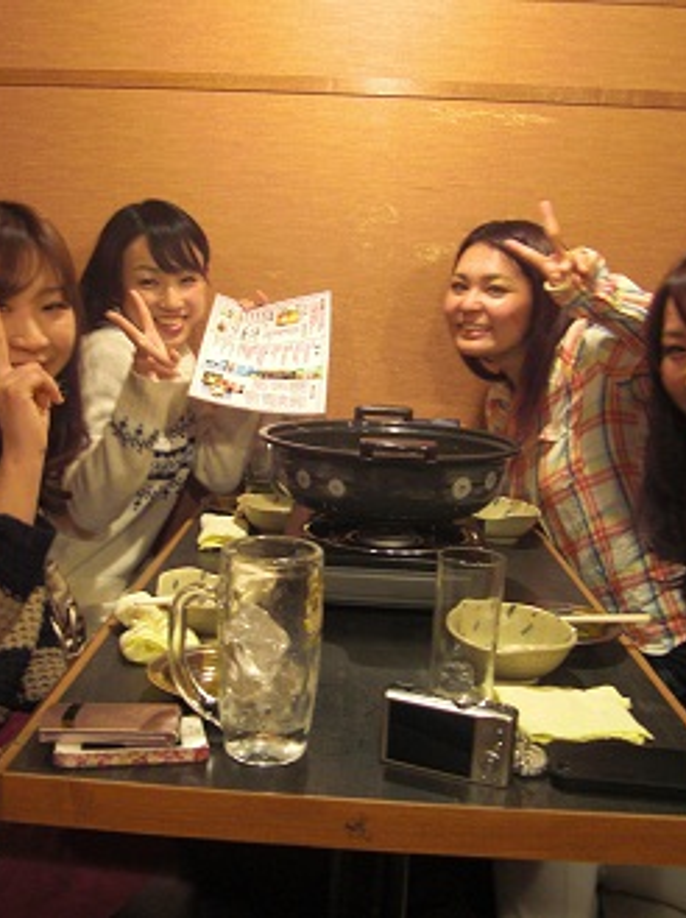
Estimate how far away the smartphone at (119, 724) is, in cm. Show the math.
Edge pixels: (39, 724), (180, 724)
Actual size across the line of sight ≈ 11.3 cm
Size in pixels = 180 - 39 = 141 px
Focal length ≈ 990 px
Distance = focal length × actual size / size in pixels = 990 × 11.3 / 141 = 79.3 cm
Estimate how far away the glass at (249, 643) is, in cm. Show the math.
Edge pixels: (257, 535), (241, 764)
Actual size across the line of sight ≈ 18.5 cm
Size in pixels = √((257 - 241)² + (764 - 535)²) = 230 px
Distance = focal length × actual size / size in pixels = 990 × 18.5 / 230 = 79.6 cm
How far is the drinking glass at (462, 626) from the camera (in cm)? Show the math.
Edge pixels: (474, 547), (460, 703)
Actual size across the line of sight ≈ 14.8 cm
Size in pixels = √((474 - 460)² + (703 - 547)²) = 157 px
Distance = focal length × actual size / size in pixels = 990 × 14.8 / 157 = 93.3 cm
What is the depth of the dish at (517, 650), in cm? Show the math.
Edge pixels: (447, 629), (577, 638)
Actual size across the line of sight ≈ 13.2 cm
Size in pixels = √((577 - 447)² + (638 - 629)²) = 130 px
Distance = focal length × actual size / size in pixels = 990 × 13.2 / 130 = 100.5 cm
